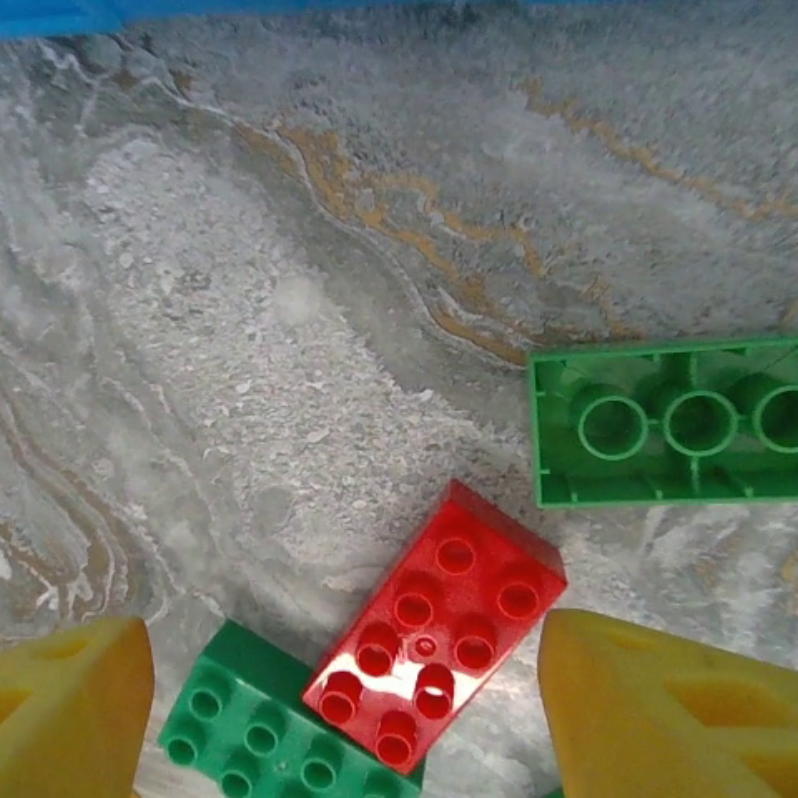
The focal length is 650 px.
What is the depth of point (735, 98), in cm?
13.4
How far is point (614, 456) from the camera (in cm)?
12.9
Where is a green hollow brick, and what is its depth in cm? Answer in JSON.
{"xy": [753, 419], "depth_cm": 12.2}
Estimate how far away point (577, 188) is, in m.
0.14
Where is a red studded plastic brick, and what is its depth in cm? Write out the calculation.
Location: (472, 586)
Edges: (361, 742), (516, 522)
Apparent span = sqrt((516 - 361)^2 + (742 - 522)^2) = 269 px
True span: about 6.5 cm
Distance = focal length * true span / apparent span = 650 * 6.5 / 269 = 15.7 cm
